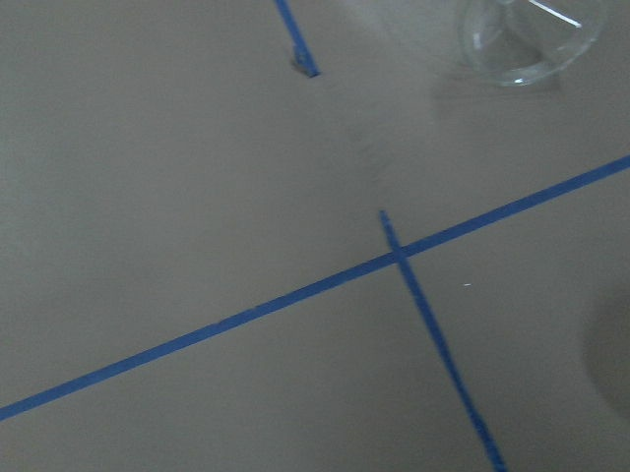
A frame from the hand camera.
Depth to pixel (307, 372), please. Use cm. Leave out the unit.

38.3

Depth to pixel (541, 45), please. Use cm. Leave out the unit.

40.3

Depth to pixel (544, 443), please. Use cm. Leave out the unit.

36.0

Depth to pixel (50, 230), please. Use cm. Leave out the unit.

42.1

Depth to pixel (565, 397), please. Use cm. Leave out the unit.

36.2

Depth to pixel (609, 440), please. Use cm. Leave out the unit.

35.5

